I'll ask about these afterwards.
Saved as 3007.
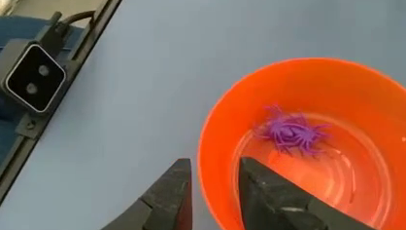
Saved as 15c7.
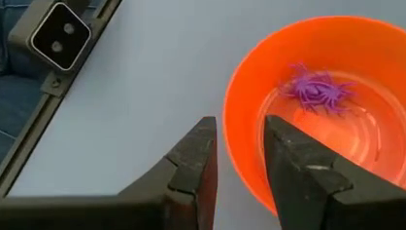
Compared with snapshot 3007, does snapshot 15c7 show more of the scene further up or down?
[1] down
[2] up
[1]
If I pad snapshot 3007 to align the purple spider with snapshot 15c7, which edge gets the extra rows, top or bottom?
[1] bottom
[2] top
[1]
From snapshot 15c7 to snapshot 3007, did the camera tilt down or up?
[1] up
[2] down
[1]
